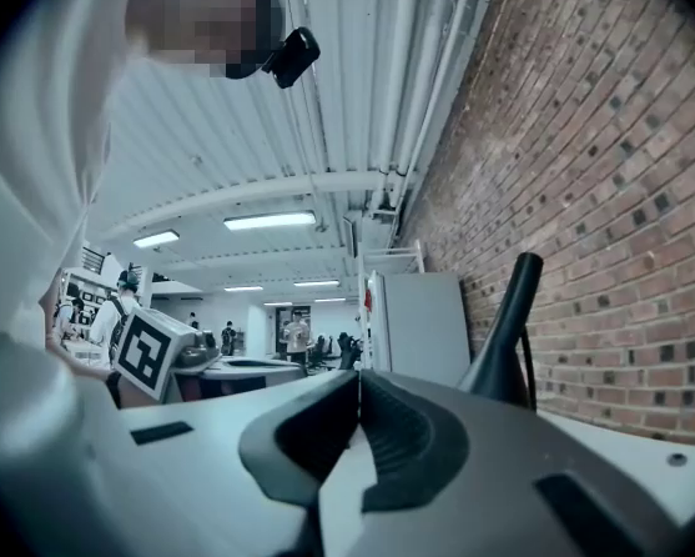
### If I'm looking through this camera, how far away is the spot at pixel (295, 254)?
Somewhere near 359.8 cm.

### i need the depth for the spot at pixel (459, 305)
Around 102.4 cm.

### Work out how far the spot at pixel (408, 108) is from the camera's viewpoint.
Estimated at 101.2 cm.

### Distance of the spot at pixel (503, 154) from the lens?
60.6 cm.

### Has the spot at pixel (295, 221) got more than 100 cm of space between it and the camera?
Yes.

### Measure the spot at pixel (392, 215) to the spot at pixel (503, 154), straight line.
About 153.3 cm, straight-line.

